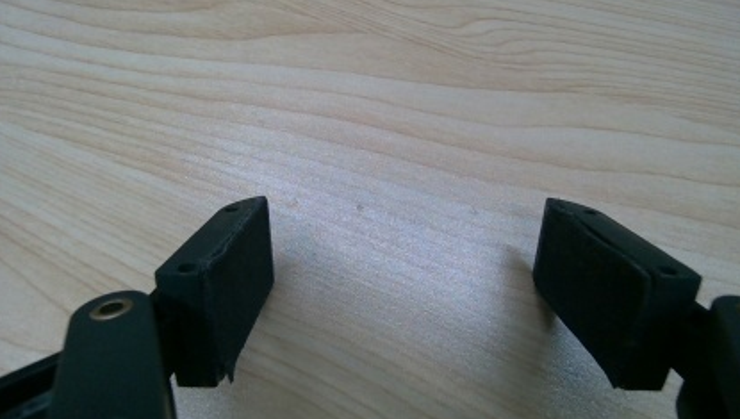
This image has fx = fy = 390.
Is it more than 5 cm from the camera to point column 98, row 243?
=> Yes
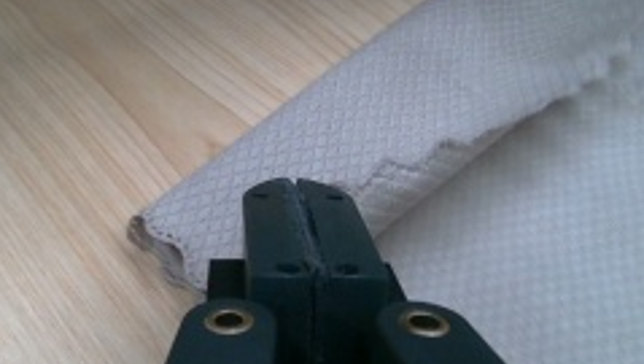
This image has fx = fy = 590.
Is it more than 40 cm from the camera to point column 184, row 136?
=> No
